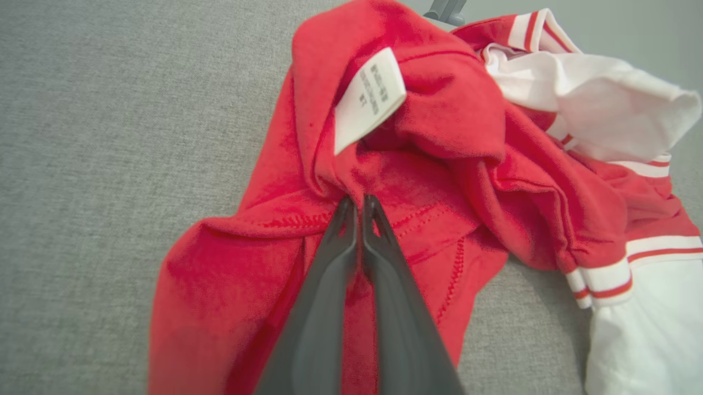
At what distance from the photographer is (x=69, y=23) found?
0.133m

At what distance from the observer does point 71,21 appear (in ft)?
0.439

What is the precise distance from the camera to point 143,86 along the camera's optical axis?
126 mm

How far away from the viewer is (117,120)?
11.6 centimetres

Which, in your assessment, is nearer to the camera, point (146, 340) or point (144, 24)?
point (146, 340)

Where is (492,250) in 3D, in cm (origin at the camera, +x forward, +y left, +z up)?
(13.4, -7.0, -3.0)

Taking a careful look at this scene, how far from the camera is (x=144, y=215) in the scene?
102mm

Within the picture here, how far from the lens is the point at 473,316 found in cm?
11.8

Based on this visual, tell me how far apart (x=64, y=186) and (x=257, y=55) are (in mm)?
110

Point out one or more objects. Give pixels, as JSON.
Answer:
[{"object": "small white label", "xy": [364, 101]}]

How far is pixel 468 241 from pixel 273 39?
0.160 m

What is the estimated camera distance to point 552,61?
0.416ft

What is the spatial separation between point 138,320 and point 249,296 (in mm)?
36

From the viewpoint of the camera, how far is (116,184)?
0.104m

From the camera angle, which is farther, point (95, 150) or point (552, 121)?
point (552, 121)

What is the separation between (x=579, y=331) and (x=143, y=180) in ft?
0.692

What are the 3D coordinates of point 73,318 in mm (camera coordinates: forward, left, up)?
(83, 92, -42)
